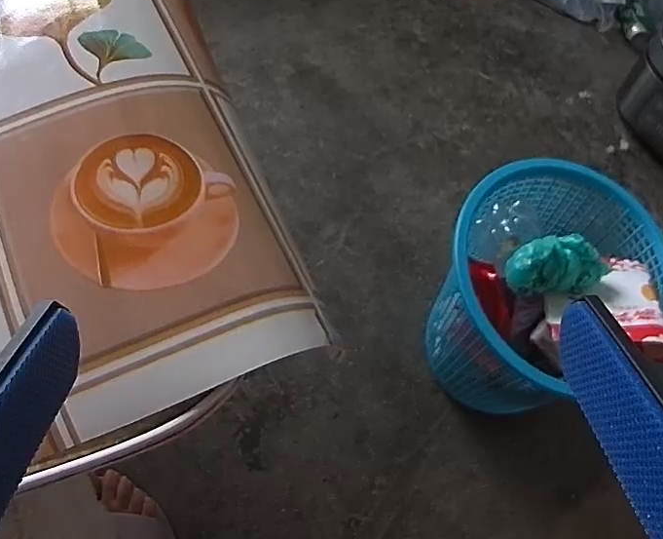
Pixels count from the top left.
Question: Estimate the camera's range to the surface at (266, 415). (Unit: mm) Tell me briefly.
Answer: The z-distance from the camera to the surface at (266, 415) is 619 millimeters.

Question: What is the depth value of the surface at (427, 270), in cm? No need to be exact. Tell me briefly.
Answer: In this image, the depth of the surface at (427, 270) is roughly 73 centimeters.

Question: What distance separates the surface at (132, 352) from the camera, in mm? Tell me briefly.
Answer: From where the picture was taken, the surface at (132, 352) is about 158 millimeters away.

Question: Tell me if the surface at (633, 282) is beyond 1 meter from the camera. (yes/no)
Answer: No

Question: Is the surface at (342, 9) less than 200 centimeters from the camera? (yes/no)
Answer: Yes

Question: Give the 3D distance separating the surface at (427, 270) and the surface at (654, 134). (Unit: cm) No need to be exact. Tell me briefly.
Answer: The surface at (427, 270) and the surface at (654, 134) sit about 47 centimeters from each other.

